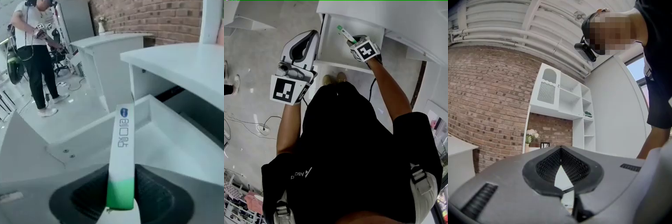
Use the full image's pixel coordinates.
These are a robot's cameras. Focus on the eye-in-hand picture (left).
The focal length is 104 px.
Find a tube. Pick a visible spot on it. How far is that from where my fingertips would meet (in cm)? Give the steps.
Where the fingertips would meet: at (117, 162), depth ≈ 10.7 cm
Tube: at (122, 138), depth ≈ 10.9 cm
Ahead = object depth − fingertip depth = 10.9 − 10.7 = 0.2 cm
Right of the fingertips ≈ 0.5 cm
Down from the fingertips ≈ -2.5 cm
Straight-line distance = √(ahead² + right² + down²) = √(0.2² + 0.5² + (-2.5)²) = 2.6 cm
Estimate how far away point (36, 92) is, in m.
1.095
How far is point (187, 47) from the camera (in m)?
0.233
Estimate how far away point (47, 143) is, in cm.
21.6
